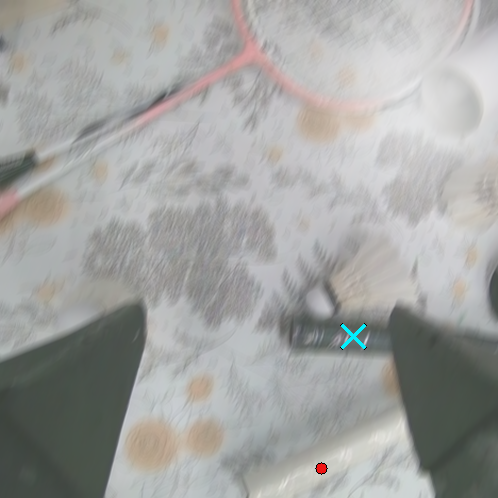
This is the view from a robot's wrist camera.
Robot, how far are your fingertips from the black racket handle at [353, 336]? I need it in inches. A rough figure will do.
8 inches
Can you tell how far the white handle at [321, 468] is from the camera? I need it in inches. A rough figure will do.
12 inches
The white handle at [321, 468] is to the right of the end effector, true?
yes
